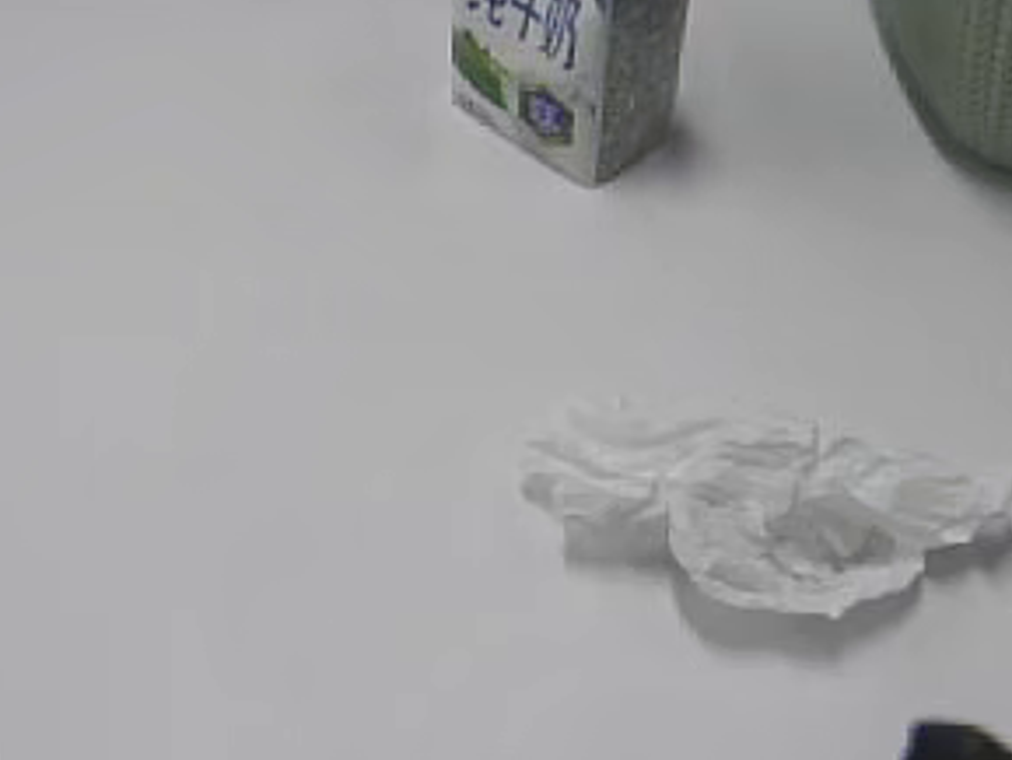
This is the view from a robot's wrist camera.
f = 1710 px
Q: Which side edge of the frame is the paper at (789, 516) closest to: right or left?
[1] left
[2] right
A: 2
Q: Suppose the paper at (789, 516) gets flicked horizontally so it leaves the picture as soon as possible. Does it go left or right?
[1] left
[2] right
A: 2
